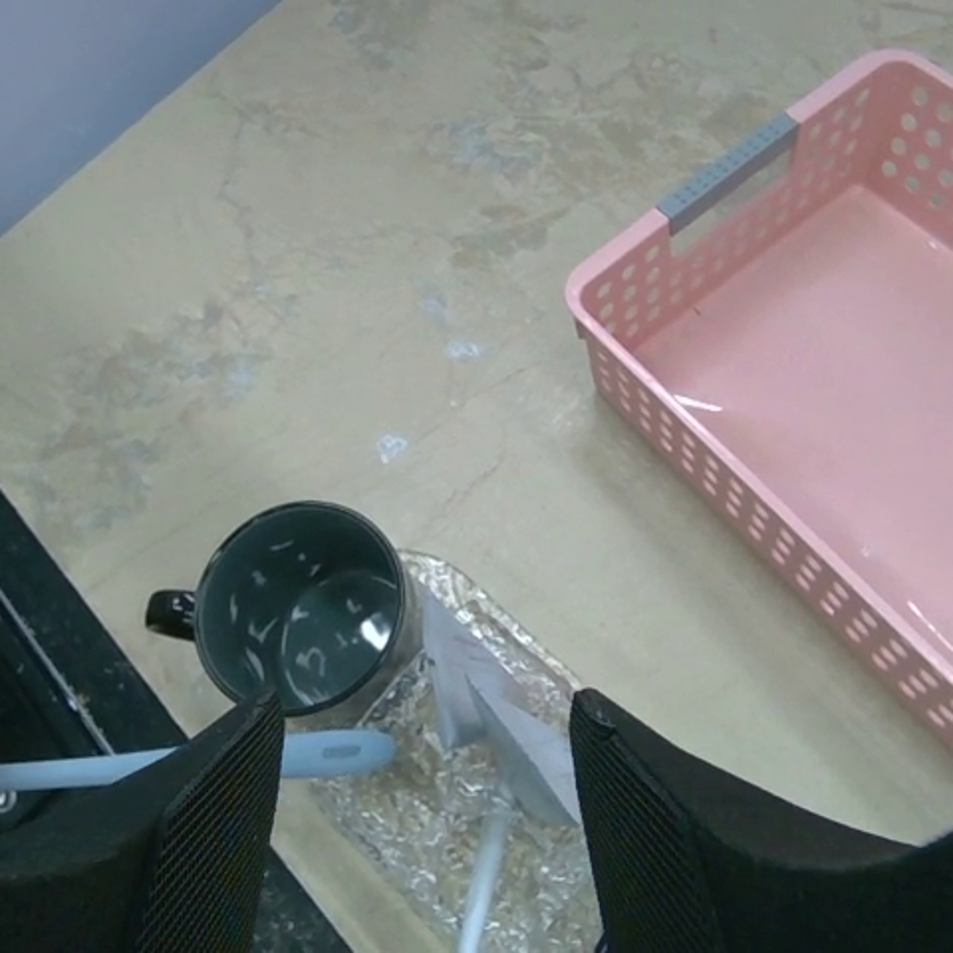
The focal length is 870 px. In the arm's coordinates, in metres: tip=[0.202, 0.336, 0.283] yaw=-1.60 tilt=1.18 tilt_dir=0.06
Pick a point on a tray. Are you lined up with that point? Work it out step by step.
Tray: pixel (924, 338)
Where the gripper would land if lowered straight down: (509, 775)
Gap right in the image ≈ 0.201 m
Gap up in the image ≈ 0.223 m
Image right, in the arm's axes = (cos(yaw), sin(yaw)) = (cos(-1.60), sin(-1.60)) = (-0.029, -1.000)
Image up, in the arm's axes = (-sin(yaw), cos(yaw)) = (1.000, -0.029)
Move = gap right × image right + gap up × image up = 0.201 × (-0.029, -1.000) + 0.223 × (1.000, -0.029) = (0.217, -0.207) m
New position = tip + move = (0.202, 0.336) + (0.217, -0.207) = (0.419, 0.129) m
Length of the move = √(0.217² + (-0.207)²) = 0.300 m
Lined up (within 0.02 m)? 0.300 ≥ 0.02, so no
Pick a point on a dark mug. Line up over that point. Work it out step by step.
Dark mug: pixel (298, 616)
Where the gripper would land if lowered straight down: (509, 775)
Gap right in the image ≈ -0.121 m
Gap up in the image ≈ 0.097 m
Image right, in the arm's axes = (cos(yaw), sin(yaw)) = (cos(-1.60), sin(-1.60)) = (-0.029, -1.000)
Image up, in the arm's axes = (-sin(yaw), cos(yaw)) = (1.000, -0.029)
Move = gap right × image right + gap up × image up = -0.121 × (-0.029, -1.000) + 0.097 × (1.000, -0.029) = (0.101, 0.118) m
New position = tip + move = (0.202, 0.336) + (0.101, 0.118) = (0.303, 0.454) m
Length of the move = √(0.101² + 0.118²) = 0.155 m
Lined up before moving (within 0.02 m)? 0.155 ≥ 0.02, so no
